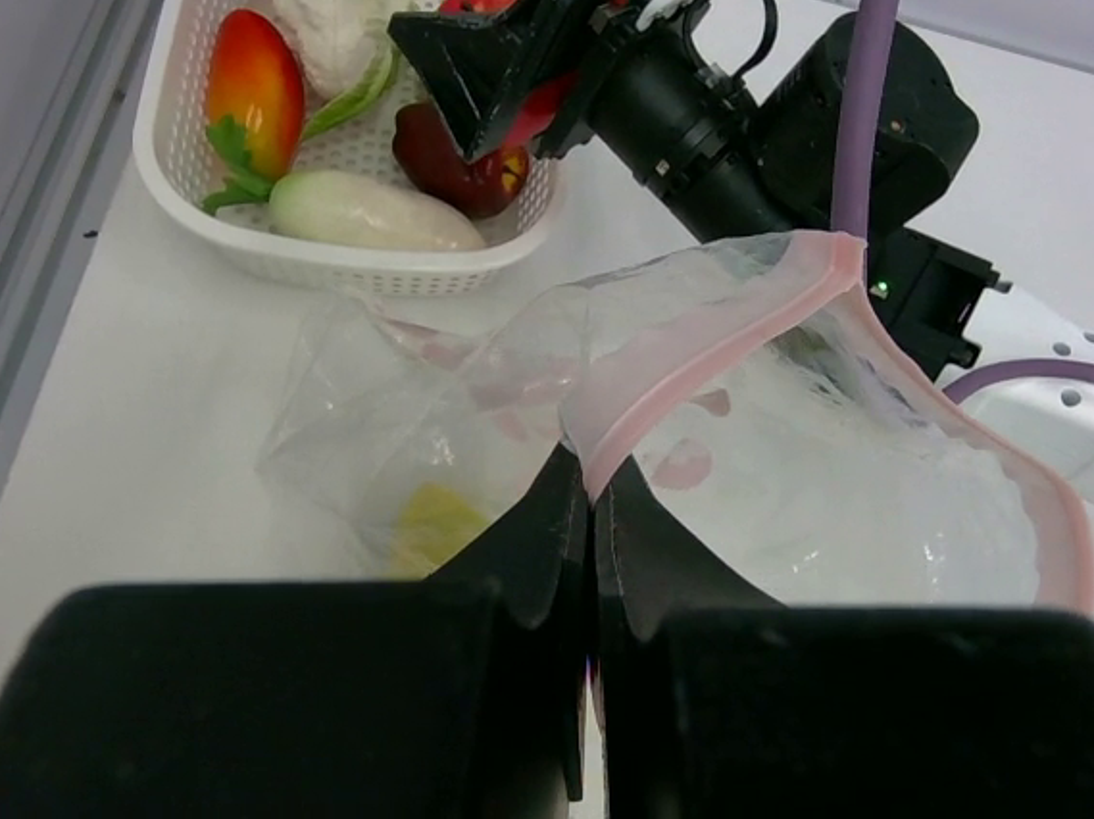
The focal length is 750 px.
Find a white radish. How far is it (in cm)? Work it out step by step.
Position in the image: (341, 208)
Endpoints: (269, 197), (474, 227)
Apparent span = sqrt((474 - 269)^2 + (227 - 197)^2) = 207 px
Actual span ≈ 12.1 cm
Distance = focal length * actual span / apparent span = 750 * 12.1 / 207 = 43.8 cm
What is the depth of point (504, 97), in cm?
31.1
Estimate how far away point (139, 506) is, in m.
0.402
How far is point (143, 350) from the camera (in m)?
0.436
